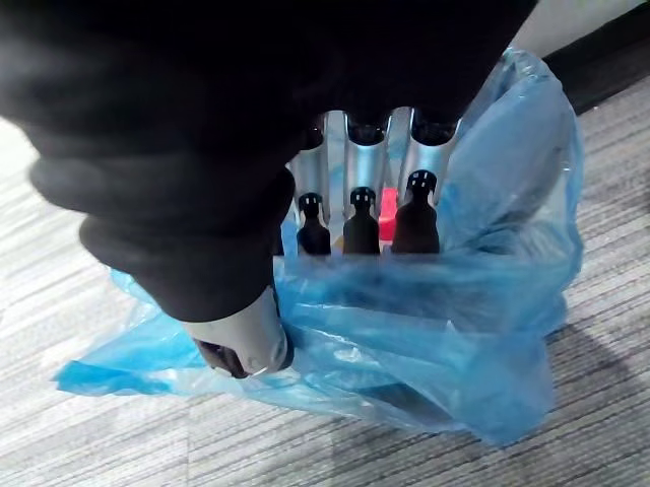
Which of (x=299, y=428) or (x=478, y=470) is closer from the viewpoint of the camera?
(x=478, y=470)

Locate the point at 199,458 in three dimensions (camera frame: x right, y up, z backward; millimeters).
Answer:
(-131, -231, -345)

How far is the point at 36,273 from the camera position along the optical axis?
2.492 ft

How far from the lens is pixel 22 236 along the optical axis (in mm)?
922

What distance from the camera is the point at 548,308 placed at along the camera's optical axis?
130 mm

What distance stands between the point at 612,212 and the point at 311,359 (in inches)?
17.43

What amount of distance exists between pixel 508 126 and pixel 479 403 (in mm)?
112

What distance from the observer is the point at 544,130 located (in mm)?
123

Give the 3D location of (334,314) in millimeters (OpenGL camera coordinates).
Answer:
(6, -20, -102)

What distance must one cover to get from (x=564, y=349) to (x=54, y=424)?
66.0 cm

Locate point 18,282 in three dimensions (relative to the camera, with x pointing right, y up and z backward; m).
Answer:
(-0.740, -0.074, -0.758)

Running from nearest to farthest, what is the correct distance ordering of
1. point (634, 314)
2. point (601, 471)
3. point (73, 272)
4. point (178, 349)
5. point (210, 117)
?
point (210, 117) → point (178, 349) → point (601, 471) → point (634, 314) → point (73, 272)

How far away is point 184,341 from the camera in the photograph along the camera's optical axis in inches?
5.07

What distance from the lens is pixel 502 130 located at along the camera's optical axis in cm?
12.1

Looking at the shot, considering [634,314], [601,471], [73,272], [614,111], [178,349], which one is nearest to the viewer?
[178,349]

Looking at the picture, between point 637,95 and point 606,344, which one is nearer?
point 606,344

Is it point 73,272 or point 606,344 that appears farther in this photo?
point 73,272

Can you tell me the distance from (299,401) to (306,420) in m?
0.231

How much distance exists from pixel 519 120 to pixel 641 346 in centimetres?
30.1

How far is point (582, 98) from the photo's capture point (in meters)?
0.452

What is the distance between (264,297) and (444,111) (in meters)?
0.057

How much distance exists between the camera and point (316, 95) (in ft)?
0.198

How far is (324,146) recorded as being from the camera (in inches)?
4.24
